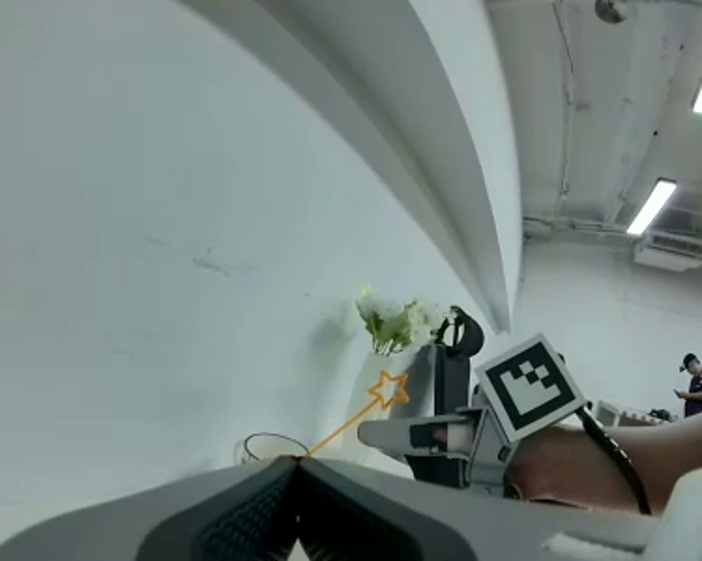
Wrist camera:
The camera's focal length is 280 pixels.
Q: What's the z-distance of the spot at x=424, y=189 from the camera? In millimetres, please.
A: 843 millimetres.
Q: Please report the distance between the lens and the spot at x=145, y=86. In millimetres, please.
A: 213 millimetres.
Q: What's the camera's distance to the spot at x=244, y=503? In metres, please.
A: 0.06 metres.
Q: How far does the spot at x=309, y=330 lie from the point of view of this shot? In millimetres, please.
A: 456 millimetres.
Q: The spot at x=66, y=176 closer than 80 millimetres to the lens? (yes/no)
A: No.
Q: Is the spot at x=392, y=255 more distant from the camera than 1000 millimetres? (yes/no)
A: No.
